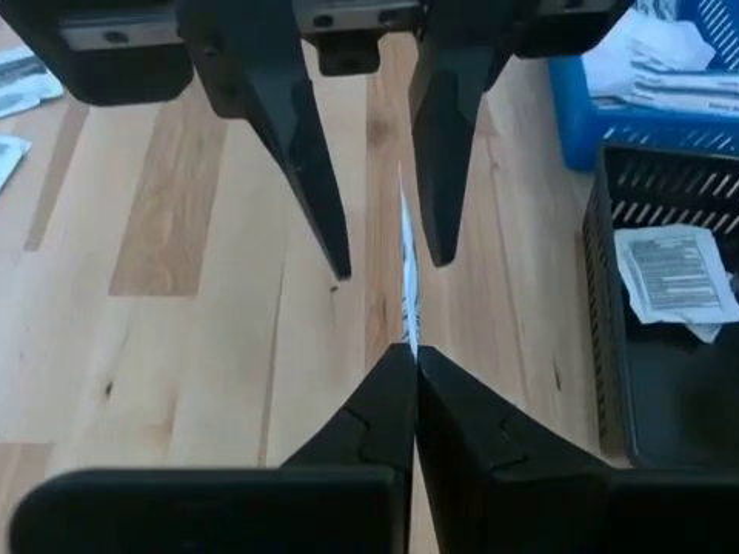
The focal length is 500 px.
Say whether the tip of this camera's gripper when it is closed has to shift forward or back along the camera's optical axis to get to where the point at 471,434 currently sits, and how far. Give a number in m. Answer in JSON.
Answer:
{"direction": "back", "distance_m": 0.043}

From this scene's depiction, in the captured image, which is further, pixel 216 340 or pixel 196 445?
pixel 216 340

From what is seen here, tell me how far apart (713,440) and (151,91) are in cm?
26.9

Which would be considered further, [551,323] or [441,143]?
[551,323]

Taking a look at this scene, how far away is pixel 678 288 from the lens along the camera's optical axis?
0.797 feet

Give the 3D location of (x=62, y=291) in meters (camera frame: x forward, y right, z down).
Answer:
(0.253, -0.157, 0.007)

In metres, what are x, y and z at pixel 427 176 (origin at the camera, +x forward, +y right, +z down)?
(0.141, 0.016, -0.028)

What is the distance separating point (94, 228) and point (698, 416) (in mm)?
318

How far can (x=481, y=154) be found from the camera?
0.996ft

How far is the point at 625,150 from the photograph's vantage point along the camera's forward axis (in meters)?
0.239

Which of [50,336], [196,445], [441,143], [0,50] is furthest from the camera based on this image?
[0,50]

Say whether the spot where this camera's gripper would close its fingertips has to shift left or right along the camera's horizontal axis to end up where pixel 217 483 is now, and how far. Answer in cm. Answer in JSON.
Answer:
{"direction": "left", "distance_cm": 2.1}

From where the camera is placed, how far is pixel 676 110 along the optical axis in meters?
0.268

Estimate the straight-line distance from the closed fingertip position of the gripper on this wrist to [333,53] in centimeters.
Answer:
9.9

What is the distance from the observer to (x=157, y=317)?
0.811ft

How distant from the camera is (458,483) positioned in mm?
71

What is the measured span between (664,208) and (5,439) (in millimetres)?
338

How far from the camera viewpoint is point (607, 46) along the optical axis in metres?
0.291

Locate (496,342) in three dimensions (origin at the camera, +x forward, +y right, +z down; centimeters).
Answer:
(24.6, 6.2, 3.2)

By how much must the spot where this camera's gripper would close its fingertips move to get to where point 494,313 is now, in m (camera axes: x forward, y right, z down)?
(0.144, 0.054, -0.001)

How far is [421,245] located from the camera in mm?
272

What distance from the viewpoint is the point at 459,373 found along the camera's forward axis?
90 millimetres

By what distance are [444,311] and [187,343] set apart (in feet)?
0.419

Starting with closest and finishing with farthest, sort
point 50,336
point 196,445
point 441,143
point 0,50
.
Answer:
1. point 441,143
2. point 196,445
3. point 50,336
4. point 0,50

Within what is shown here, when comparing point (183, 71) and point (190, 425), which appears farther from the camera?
point (190, 425)

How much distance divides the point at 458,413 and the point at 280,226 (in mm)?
216

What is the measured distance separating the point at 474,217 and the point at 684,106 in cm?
12.6
